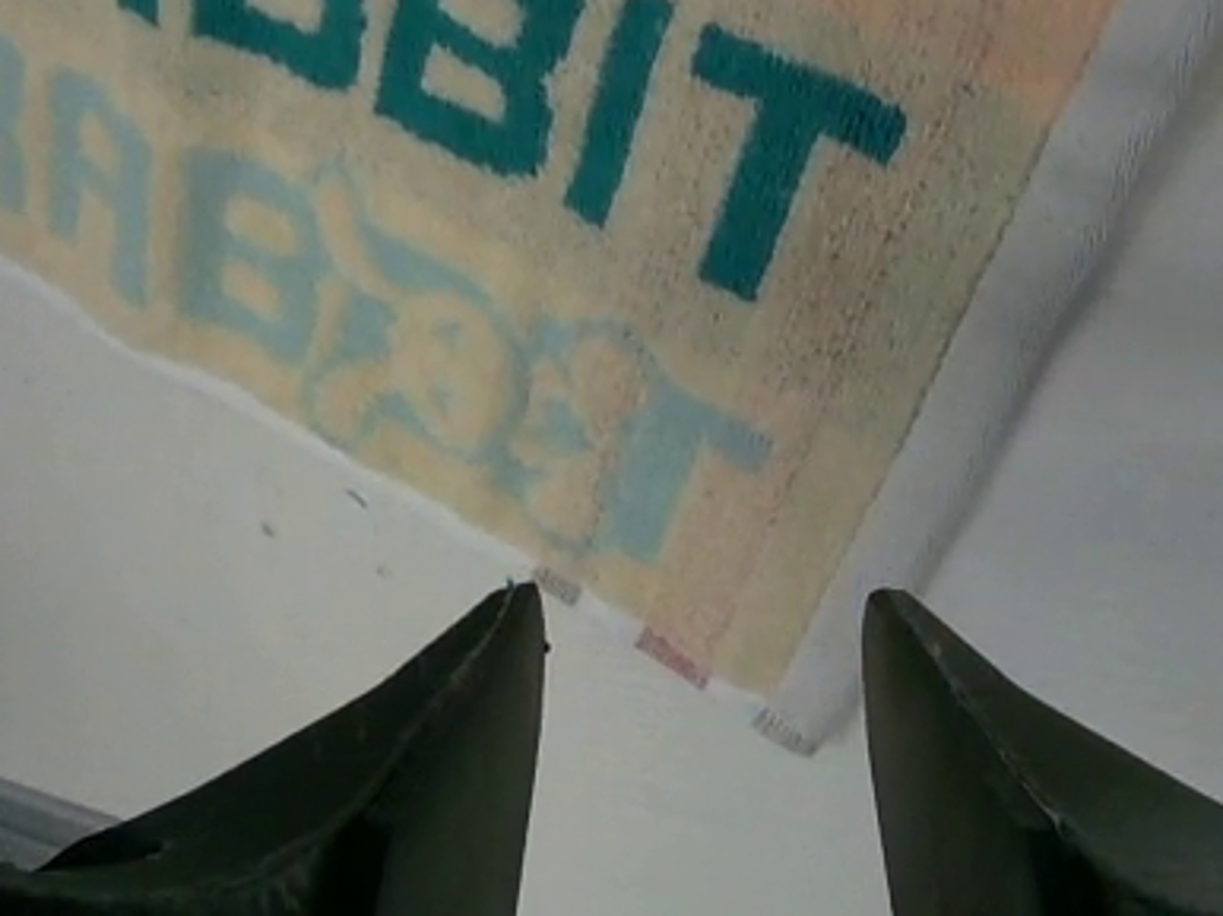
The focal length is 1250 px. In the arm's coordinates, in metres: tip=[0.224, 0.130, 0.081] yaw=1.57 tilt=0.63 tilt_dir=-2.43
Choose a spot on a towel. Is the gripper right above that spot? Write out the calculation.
Towel: at (619, 93)
Going straight down, the gripper lands at: (890, 409)
Offset right in the picture ≈ -0.049 m
Offset up in the picture ≈ 0.049 m
Picture right, in the arm's axes = (cos(yaw), sin(yaw)) = (cos(1.57), sin(1.57)) = (0.001, 1.000)
Picture up, in the arm's axes = (-sin(yaw), cos(yaw)) = (-1.000, 0.001)
Move = offset right × picture right + offset up × picture up = -0.049 × (0.001, 1.000) + 0.049 × (-1.000, 0.001) = (-0.049, -0.049) m
Goal = tip + move = (0.224, 0.130) + (-0.049, -0.049) = (0.175, 0.081) m
Distance to move = √((-0.049)² + (-0.049)²) = 0.069 m
Lined up (within 0.02 m)? 0.069 ≥ 0.02, so no
